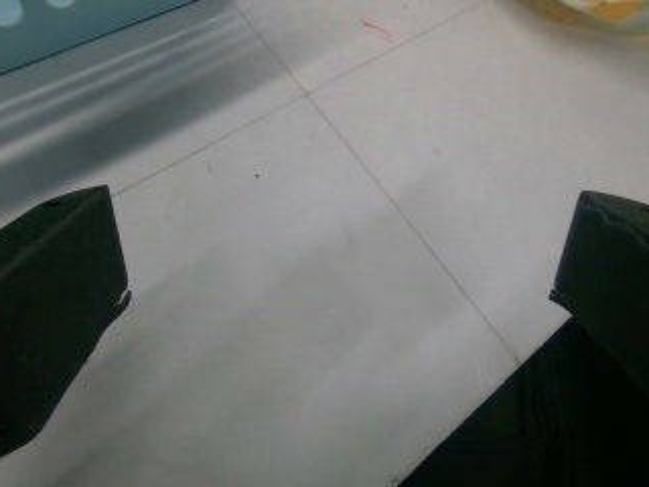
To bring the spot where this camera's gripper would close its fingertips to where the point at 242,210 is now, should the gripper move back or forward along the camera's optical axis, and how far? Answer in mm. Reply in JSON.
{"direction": "forward", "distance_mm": 23}

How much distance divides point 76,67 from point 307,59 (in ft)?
0.246

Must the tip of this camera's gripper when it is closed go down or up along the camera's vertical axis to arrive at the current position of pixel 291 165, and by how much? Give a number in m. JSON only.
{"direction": "up", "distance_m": 0.020}

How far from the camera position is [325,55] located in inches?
6.17

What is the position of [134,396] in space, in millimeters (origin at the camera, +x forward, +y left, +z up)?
(109, 48, -39)

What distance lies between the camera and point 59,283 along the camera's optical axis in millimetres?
67

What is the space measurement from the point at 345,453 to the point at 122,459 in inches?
2.18

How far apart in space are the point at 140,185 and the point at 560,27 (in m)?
0.181

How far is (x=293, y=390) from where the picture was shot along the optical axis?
11.7 cm

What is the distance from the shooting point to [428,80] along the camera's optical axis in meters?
0.163

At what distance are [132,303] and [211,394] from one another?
0.032m

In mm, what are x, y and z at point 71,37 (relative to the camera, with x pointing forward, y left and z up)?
(131, 77, 63)

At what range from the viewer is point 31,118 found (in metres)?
0.126

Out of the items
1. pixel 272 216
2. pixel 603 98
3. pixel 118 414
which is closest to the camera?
pixel 118 414

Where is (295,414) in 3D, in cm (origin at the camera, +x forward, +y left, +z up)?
(11.6, 0.8, -4.5)

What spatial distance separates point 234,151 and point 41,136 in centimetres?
5.6

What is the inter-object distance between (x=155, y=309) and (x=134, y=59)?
3.23 inches

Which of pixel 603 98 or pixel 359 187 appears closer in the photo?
pixel 359 187

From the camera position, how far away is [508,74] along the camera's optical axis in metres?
0.172

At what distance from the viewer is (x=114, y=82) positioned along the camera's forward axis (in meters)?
0.136

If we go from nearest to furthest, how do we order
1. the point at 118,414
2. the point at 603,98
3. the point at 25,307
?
1. the point at 25,307
2. the point at 118,414
3. the point at 603,98

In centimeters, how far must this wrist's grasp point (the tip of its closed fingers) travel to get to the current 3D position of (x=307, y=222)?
2.7

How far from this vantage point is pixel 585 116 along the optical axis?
0.174 meters

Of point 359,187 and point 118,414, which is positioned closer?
point 118,414

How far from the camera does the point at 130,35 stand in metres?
0.142

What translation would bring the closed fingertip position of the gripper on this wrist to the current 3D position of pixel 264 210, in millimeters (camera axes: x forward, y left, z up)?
(25, 19, 5)

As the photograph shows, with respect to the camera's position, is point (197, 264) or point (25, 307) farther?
point (197, 264)
